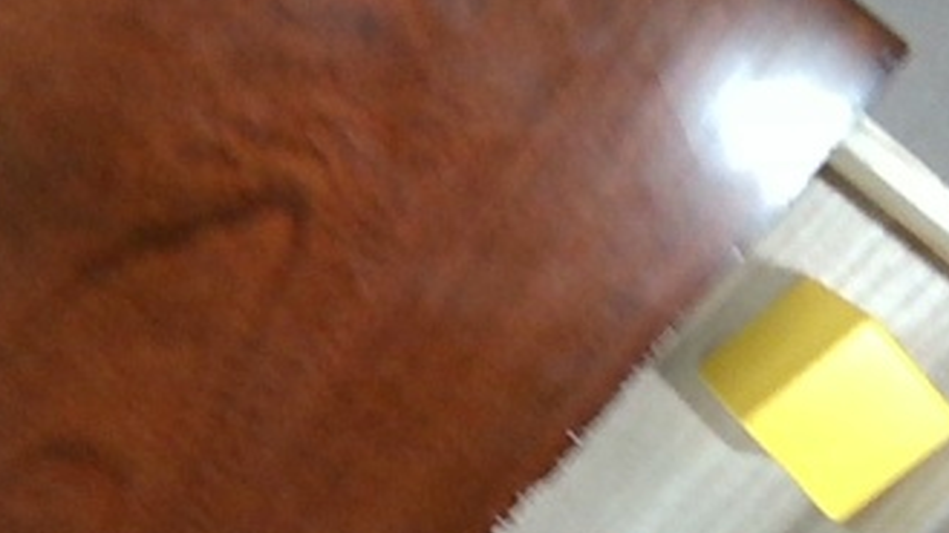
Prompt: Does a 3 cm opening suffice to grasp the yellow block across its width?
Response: no

